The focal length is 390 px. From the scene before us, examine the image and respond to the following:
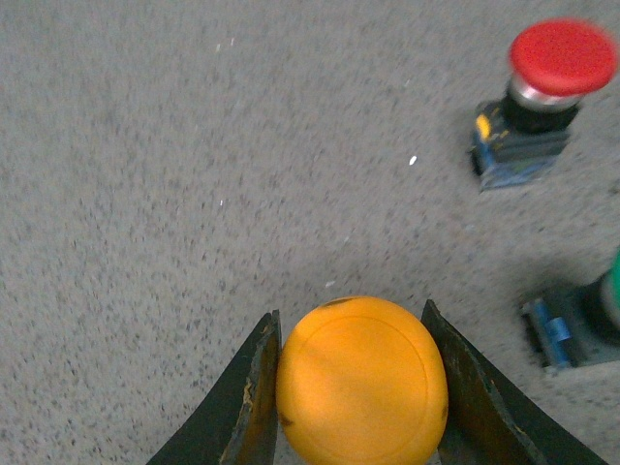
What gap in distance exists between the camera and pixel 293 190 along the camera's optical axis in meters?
0.223

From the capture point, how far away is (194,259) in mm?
212

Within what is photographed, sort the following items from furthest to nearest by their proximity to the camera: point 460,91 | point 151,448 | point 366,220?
point 460,91, point 366,220, point 151,448

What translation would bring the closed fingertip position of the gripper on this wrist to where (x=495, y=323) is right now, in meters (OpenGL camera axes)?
(0.077, -0.018, -0.076)

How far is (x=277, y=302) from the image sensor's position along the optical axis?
195 mm

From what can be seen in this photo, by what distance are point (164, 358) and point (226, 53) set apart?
0.216 metres

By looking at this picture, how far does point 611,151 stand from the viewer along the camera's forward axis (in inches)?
8.18

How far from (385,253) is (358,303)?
4.62 inches

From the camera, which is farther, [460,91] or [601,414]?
[460,91]

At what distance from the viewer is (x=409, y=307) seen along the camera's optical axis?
0.612ft

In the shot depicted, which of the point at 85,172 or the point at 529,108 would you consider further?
the point at 85,172

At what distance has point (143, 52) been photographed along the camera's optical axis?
0.967ft

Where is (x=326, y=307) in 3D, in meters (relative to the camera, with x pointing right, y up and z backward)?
(0.004, -0.016, -0.088)

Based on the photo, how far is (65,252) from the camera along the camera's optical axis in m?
0.224

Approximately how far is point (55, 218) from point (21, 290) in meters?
0.046

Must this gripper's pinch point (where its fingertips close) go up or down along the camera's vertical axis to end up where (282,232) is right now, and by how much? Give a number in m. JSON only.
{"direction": "up", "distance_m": 0.024}

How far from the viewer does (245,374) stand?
0.241 ft

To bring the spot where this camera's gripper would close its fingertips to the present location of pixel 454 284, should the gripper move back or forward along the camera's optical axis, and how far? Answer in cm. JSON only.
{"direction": "forward", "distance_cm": 8.7}

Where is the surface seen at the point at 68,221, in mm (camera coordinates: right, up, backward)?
(-147, 10, -233)

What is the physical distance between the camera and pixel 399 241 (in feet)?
0.661

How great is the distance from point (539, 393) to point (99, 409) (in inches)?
7.89

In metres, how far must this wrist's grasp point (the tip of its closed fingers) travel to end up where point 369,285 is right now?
0.094

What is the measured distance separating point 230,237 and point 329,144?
0.082 metres

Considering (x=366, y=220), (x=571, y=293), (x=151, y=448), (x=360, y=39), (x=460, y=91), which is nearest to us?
(x=571, y=293)

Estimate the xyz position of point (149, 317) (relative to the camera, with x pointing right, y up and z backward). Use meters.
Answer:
(-0.083, -0.041, -0.200)

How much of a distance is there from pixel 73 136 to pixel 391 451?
0.285m

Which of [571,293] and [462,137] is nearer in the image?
[571,293]
